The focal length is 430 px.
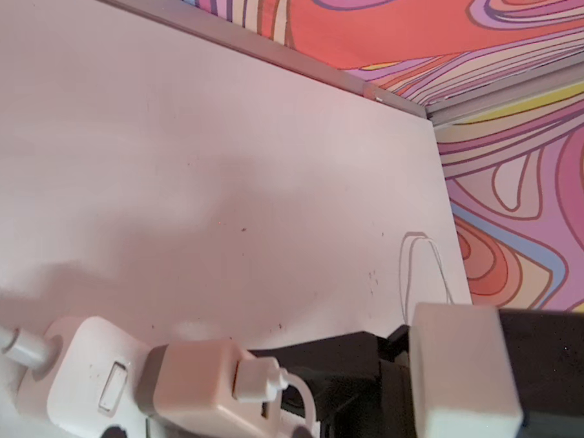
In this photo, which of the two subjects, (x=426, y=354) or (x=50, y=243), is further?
(x=50, y=243)

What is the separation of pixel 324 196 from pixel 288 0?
15.6 cm

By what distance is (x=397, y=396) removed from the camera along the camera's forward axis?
0.647 feet

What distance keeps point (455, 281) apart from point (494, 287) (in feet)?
0.463

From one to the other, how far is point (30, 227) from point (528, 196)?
2.351 ft

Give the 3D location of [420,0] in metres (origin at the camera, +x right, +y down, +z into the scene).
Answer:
(0.112, -0.187, 0.421)

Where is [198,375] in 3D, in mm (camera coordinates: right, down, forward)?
(-37, 57, 167)

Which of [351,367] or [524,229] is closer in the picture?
[351,367]

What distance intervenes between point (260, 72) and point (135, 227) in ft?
0.587

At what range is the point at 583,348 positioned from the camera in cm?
13.3

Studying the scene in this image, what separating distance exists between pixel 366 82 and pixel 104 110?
411mm

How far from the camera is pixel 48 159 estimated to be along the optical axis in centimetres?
18.0

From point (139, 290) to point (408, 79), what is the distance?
51.5cm

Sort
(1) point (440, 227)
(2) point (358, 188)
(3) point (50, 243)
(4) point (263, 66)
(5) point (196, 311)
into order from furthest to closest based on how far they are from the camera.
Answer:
(1) point (440, 227), (2) point (358, 188), (4) point (263, 66), (5) point (196, 311), (3) point (50, 243)

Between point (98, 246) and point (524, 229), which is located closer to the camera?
point (98, 246)

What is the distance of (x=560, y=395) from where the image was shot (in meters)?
0.126

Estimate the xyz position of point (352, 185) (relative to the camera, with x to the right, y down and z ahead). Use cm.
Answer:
(5.4, -3.2, 44.3)

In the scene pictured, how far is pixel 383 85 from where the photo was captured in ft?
2.016

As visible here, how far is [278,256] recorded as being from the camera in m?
0.318

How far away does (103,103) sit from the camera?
0.694 ft

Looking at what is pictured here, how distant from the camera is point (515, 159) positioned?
0.732 meters

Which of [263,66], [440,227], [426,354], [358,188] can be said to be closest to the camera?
[426,354]

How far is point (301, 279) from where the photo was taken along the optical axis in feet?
1.109
